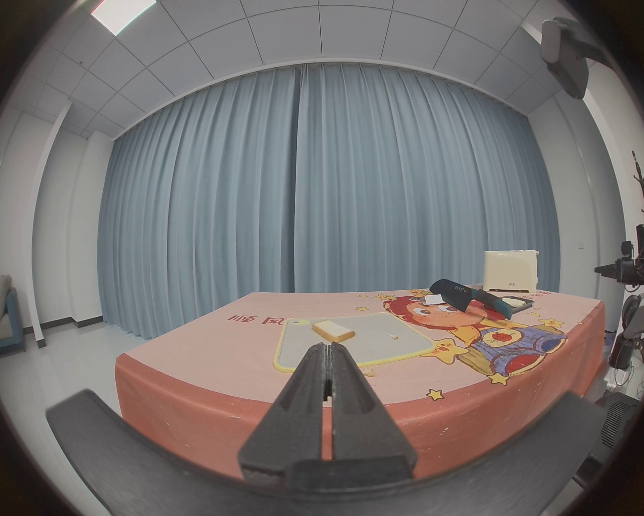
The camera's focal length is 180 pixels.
depth reading for the surface at <468, 169> ... 3.8 feet
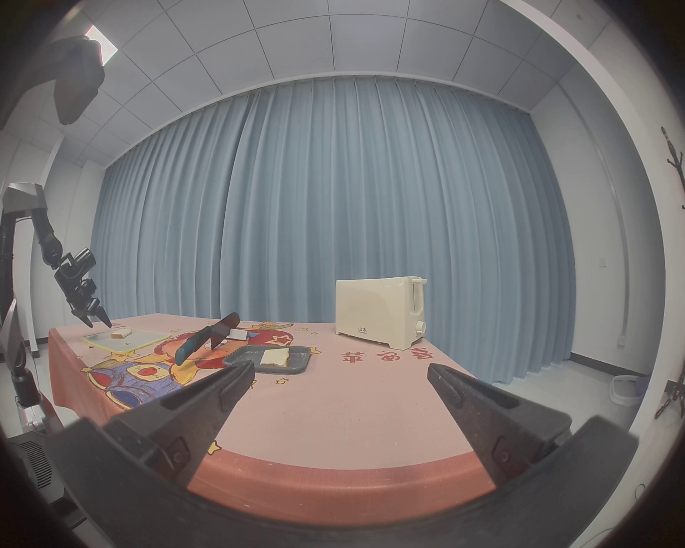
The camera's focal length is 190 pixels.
depth reading for the surface at <496, 287> ... 3.7 feet
